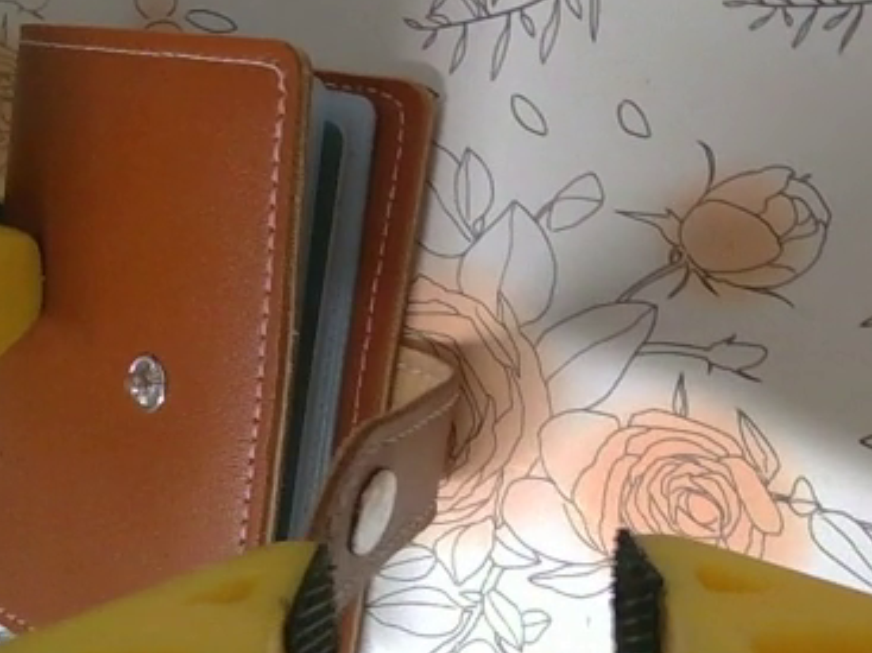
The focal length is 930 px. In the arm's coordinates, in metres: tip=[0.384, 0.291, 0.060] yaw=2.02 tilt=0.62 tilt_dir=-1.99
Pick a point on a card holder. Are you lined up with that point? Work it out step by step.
Card holder: pixel (148, 300)
Where the gripper would land if it went straight down: (600, 477)
Gap right in the picture ≈ -0.062 m
Gap up in the picture ≈ 0.026 m
Picture right, in the arm's axes = (cos(yaw), sin(yaw)) = (cos(2.02), sin(2.02)) = (-0.434, 0.901)
Picture up, in the arm's axes = (-sin(yaw), cos(yaw)) = (-0.901, -0.434)
Move = gap right * picture right + gap up * picture up = -0.062 * (-0.434, 0.901) + 0.026 * (-0.901, -0.434) = (0.003, -0.067) m
Goal = tip + move = (0.384, 0.291) + (0.003, -0.067) = (0.387, 0.224) m
Length of the move = sqrt(0.003^2 + (-0.067)^2) = 0.067 m
Lined up (within 0.02 m)? 0.067 >= 0.02, so no
